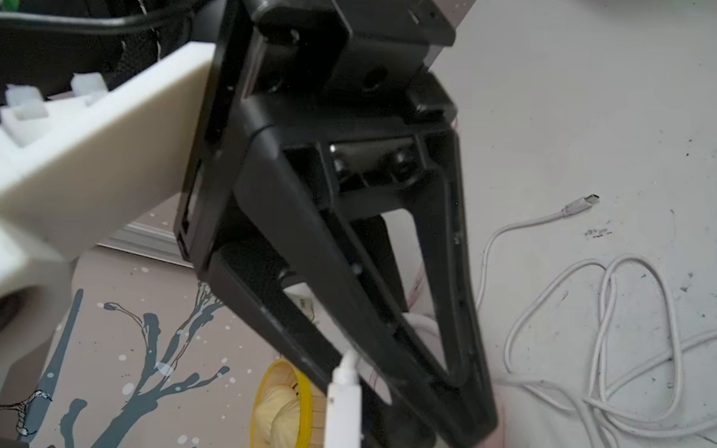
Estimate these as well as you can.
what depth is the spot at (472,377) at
0.100 metres
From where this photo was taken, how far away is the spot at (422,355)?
0.097 metres
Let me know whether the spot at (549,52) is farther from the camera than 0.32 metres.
yes
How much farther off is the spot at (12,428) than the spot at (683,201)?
0.201 metres
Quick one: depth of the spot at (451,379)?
0.096 metres
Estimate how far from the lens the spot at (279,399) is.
0.582 metres
